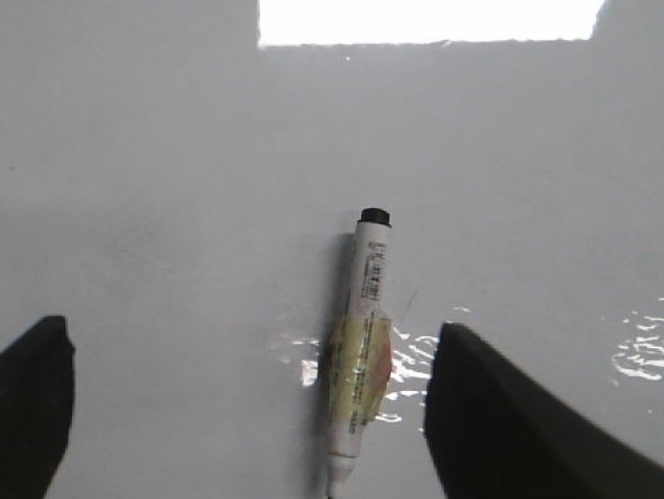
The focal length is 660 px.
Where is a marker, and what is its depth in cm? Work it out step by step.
Position in the image: (362, 358)
Edges: (358, 457), (364, 209)
Apparent span = √((364 - 358)² + (457 - 209)²) = 248 px
Real span ≈ 10.5 cm
Depth = focal length · real span / apparent span = 660 · 10.5 / 248 = 27.9 cm
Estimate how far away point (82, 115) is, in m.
0.318
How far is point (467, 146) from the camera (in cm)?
33.0
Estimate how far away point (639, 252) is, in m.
0.329
